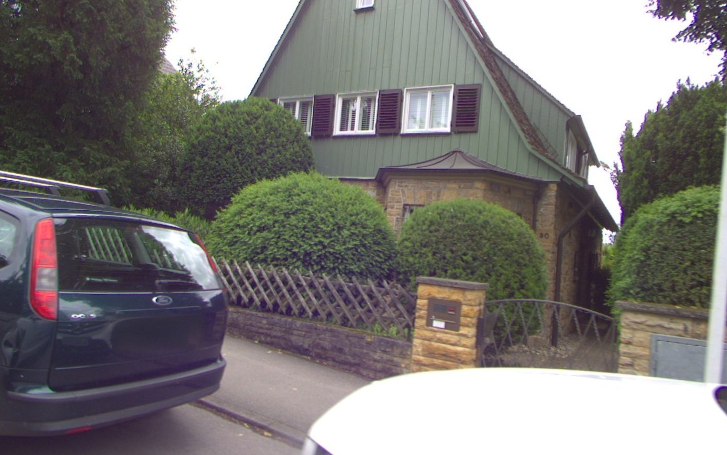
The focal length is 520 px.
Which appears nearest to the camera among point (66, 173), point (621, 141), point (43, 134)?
point (66, 173)

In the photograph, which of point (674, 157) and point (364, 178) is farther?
point (674, 157)

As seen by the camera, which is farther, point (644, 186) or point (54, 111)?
point (644, 186)

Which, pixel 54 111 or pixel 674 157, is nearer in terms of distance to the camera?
pixel 54 111

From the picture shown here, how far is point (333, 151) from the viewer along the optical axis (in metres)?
13.1

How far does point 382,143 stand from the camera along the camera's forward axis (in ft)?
40.8

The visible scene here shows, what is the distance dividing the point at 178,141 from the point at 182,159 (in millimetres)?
1066

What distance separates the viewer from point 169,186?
1448cm

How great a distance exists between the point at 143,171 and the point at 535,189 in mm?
9864

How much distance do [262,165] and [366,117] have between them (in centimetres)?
342

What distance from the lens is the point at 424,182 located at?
10.5 m

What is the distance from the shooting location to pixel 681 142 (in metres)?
13.3

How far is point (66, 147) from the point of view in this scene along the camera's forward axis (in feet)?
35.4

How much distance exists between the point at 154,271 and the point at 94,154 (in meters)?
8.02

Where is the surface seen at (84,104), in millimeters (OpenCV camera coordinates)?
(-6112, -2593, 10998)

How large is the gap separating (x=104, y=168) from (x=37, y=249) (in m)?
9.52

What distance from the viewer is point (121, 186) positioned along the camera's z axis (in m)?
11.6

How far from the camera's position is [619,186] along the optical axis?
51.1ft

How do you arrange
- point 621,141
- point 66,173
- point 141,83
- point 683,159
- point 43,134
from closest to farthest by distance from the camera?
point 66,173
point 43,134
point 141,83
point 683,159
point 621,141

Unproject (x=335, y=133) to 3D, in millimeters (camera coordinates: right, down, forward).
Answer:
(-735, -2297, 13101)

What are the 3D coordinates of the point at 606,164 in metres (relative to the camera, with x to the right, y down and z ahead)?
(8.19, -2.06, 18.06)

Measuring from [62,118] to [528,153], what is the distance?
9.71 metres

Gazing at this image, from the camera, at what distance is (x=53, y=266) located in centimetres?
271
